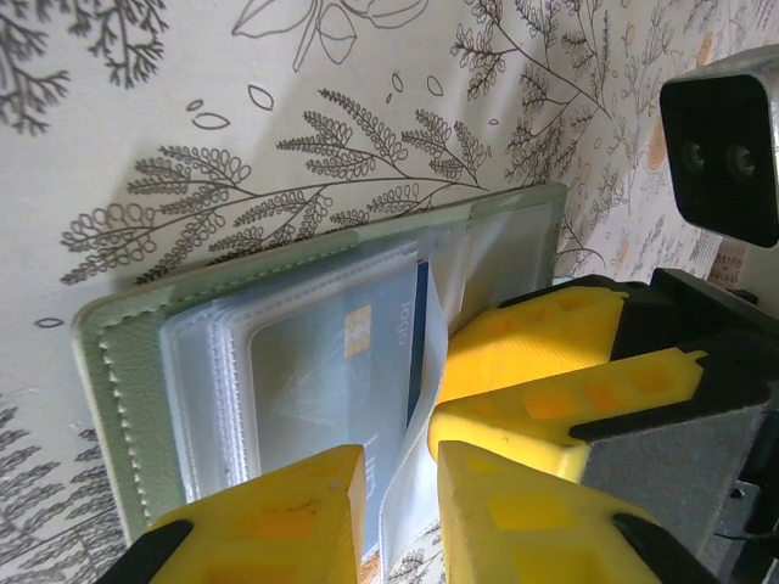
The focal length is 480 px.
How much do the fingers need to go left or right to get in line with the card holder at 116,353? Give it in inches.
That's 1.8 in left.
